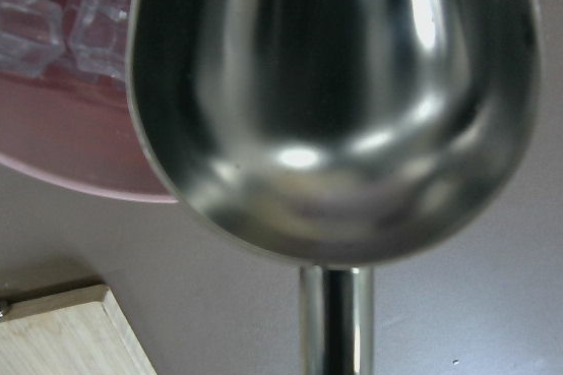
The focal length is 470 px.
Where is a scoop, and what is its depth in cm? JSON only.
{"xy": [333, 92], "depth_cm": 13.5}
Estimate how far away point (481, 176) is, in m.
0.119
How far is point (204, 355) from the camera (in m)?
0.331
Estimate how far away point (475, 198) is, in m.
0.119
